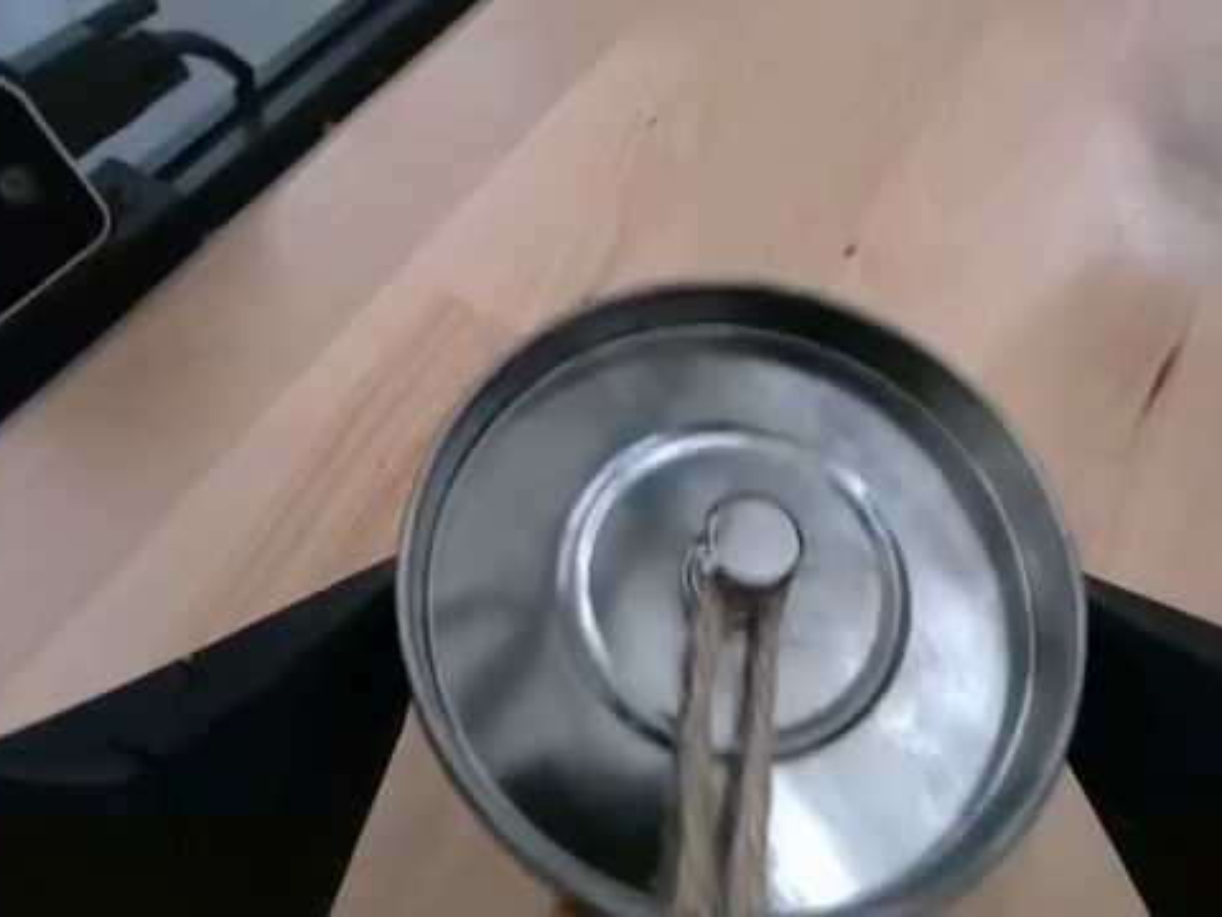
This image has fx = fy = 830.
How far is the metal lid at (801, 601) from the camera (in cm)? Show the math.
Actual size ~ 7.0 cm
Endpoints: (400, 601), (1080, 601)
Size in the image = 1080 - 400 = 680 px
Distance from the camera = focal length * actual size / size in the image = 830 * 7.0 / 680 = 8.5 cm
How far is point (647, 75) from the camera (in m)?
0.25
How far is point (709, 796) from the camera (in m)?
0.07
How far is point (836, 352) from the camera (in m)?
0.10
